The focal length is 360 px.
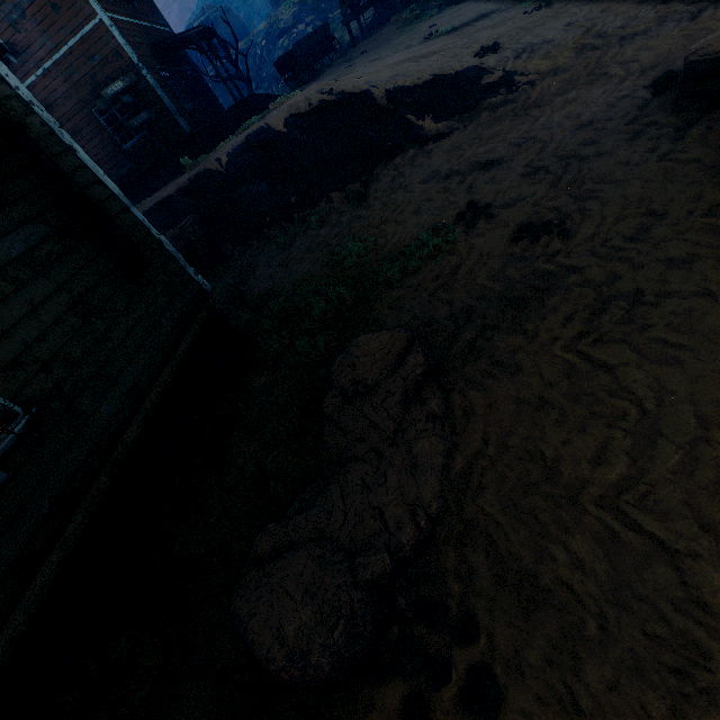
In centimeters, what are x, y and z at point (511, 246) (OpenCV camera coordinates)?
(196, -147, 467)

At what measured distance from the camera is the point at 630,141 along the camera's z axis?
197 inches

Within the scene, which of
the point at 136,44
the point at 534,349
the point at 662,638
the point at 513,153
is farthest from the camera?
the point at 136,44

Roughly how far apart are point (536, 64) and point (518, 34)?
2351 millimetres

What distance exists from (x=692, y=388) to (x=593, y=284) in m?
1.44

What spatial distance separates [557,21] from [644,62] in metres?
4.05

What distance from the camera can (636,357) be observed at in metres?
2.89

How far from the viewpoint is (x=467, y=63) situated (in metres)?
9.05

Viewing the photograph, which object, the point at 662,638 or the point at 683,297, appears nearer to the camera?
the point at 662,638

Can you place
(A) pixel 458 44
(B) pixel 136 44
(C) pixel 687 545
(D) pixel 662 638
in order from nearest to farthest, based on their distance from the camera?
1. (D) pixel 662 638
2. (C) pixel 687 545
3. (A) pixel 458 44
4. (B) pixel 136 44

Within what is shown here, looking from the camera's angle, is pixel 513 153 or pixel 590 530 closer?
pixel 590 530

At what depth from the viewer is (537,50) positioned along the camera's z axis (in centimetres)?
824

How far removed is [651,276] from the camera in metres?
3.34

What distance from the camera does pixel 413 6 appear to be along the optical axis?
16891 mm

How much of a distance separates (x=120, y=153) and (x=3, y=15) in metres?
4.71

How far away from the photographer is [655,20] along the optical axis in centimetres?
703

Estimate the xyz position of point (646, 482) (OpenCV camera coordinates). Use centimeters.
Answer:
(183, 78, 231)

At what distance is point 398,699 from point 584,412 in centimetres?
231

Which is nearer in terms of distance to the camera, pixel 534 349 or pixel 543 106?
pixel 534 349

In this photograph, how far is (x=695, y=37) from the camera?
609cm

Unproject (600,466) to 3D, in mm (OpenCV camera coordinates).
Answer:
(1656, 733, 2482)

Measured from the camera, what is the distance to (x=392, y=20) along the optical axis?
17.2m

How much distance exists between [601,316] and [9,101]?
6.95 m
